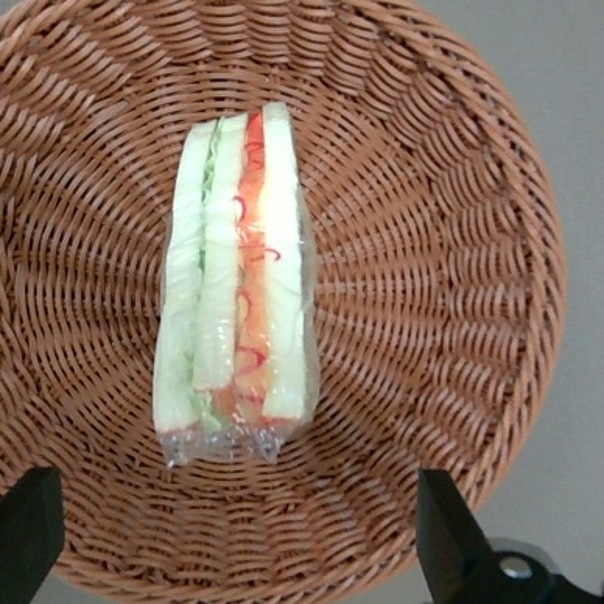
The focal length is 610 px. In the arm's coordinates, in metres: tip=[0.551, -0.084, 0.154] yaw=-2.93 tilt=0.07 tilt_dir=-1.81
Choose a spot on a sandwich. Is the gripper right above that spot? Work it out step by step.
Sandwich: at (235, 285)
Spot straight below the gripper: (247, 443)
Gap right in the picture ≈ -0.003 m
Gap up in the picture ≈ 0.048 m
Picture right, in the arm's axes = (cos(yaw), sin(yaw)) = (cos(-2.93), sin(-2.93)) = (-0.978, -0.210)
Picture up, in the arm's axes = (-sin(yaw), cos(yaw)) = (0.210, -0.978)
Move = gap right × picture right + gap up × picture up = -0.003 × (-0.978, -0.210) + 0.048 × (0.210, -0.978) = (0.013, -0.046) m
Target = tip + move = (0.551, -0.084) + (0.013, -0.046) = (0.564, -0.130) m
Length of the move = √(0.013² + (-0.046)²) = 0.048 m
Lined up (within 0.02 m)? 0.048 ≥ 0.02, so no
